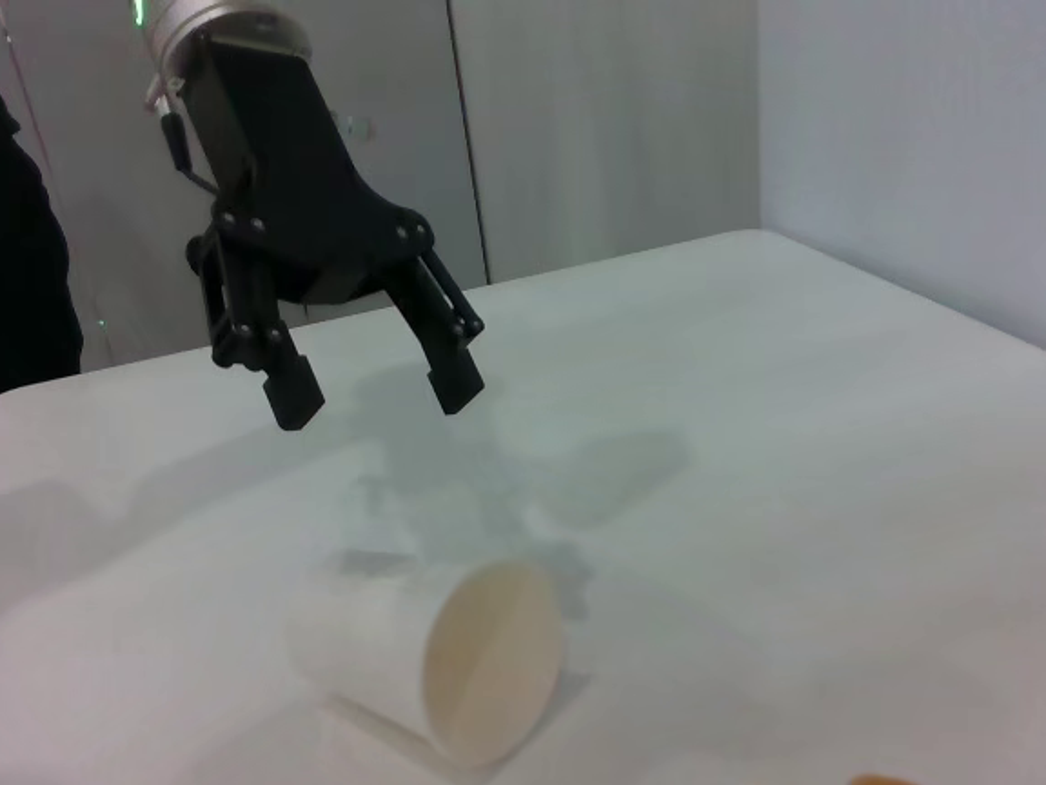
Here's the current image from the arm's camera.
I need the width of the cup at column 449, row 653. ~5.5 cm
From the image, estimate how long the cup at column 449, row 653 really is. ~10.1 cm
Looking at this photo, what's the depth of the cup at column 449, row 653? ~36.2 cm
